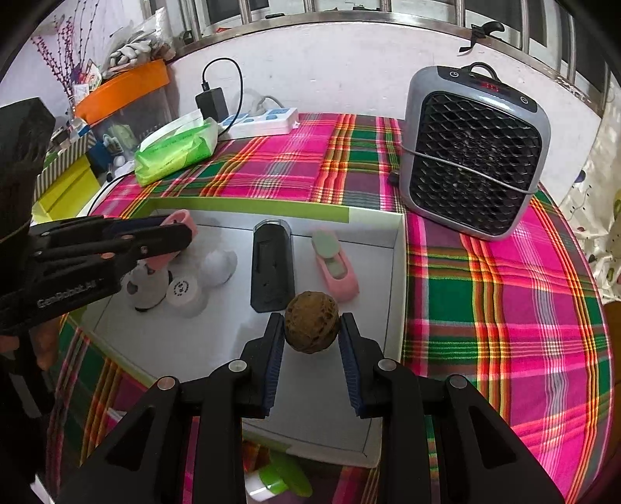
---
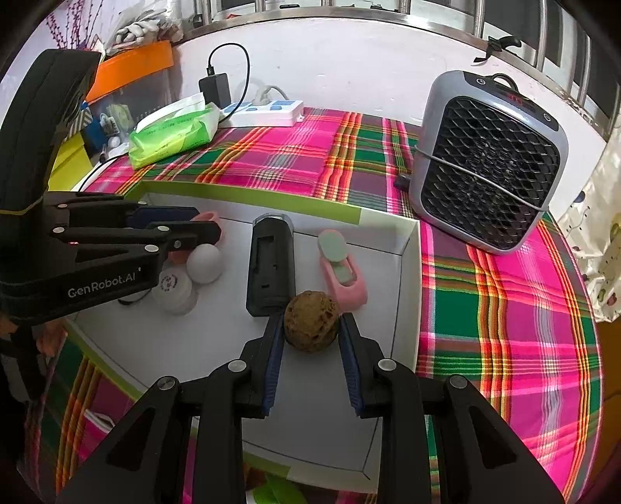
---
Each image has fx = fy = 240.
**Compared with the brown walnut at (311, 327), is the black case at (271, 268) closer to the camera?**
No.

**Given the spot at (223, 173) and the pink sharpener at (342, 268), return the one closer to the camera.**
The pink sharpener at (342, 268).

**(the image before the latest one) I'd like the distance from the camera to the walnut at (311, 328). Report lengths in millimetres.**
Approx. 104 mm.

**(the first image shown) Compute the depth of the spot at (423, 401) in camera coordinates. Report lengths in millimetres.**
Approx. 63 mm.

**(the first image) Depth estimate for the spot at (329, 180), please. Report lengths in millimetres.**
Approx. 241 mm.

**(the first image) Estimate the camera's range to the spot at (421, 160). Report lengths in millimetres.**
Approx. 152 mm.

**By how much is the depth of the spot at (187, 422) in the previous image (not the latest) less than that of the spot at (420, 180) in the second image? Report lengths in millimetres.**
99 mm.

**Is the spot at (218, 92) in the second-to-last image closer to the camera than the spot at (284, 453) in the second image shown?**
No.

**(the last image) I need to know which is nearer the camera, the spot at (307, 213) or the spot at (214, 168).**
The spot at (307, 213).

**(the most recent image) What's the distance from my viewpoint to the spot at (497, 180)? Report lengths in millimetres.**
Approx. 119 mm.

